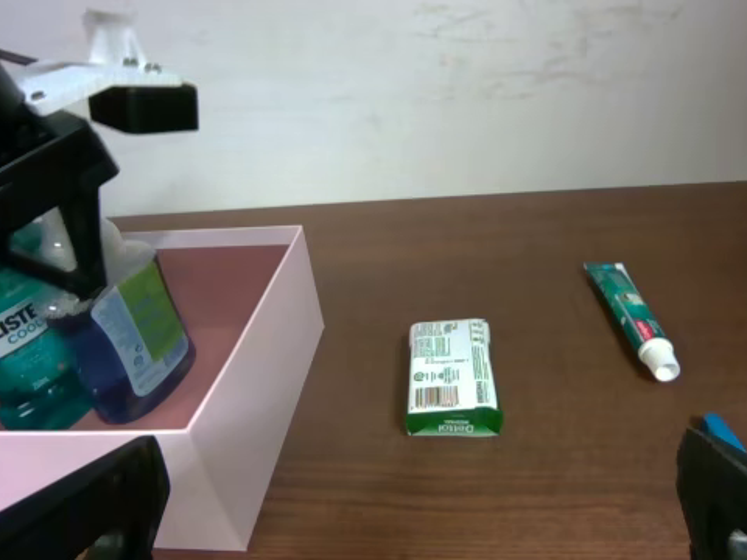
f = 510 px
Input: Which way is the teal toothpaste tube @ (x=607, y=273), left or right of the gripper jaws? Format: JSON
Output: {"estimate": "right"}
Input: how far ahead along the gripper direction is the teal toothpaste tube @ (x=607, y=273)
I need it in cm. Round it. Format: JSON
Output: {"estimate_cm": 31}
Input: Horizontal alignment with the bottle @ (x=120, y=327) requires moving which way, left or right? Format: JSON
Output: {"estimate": "left"}
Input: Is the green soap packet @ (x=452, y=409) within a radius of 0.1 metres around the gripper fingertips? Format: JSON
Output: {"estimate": false}
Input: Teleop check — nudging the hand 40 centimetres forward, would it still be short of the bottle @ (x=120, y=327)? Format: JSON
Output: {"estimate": false}
